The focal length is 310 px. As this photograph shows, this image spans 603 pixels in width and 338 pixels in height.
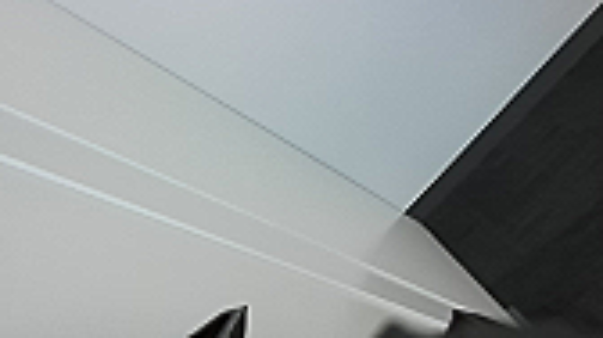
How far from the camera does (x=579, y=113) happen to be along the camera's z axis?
0.907 metres

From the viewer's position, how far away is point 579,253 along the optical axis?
2.544 ft

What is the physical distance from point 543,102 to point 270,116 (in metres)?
0.870

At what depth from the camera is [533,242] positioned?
856 mm

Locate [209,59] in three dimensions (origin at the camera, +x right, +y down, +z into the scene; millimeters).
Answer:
(-211, -286, 795)

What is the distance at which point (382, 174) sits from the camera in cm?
103.6

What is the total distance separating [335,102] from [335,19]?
0.215m

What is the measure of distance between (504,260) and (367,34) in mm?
741

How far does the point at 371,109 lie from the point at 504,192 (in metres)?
0.490

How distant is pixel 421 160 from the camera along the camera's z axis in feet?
3.404

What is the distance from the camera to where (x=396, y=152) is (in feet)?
3.299

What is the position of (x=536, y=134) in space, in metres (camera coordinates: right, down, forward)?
(0.759, -0.115, 0.970)

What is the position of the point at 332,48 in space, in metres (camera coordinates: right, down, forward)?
(0.105, -0.329, 0.837)

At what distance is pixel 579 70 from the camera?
95.5cm

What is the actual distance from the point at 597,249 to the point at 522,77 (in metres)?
0.524

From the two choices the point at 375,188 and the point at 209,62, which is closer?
the point at 209,62

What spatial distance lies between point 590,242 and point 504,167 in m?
0.305

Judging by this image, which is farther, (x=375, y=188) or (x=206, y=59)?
(x=375, y=188)

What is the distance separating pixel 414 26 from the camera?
84.7 centimetres

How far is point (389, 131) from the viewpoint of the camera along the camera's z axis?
3.182ft
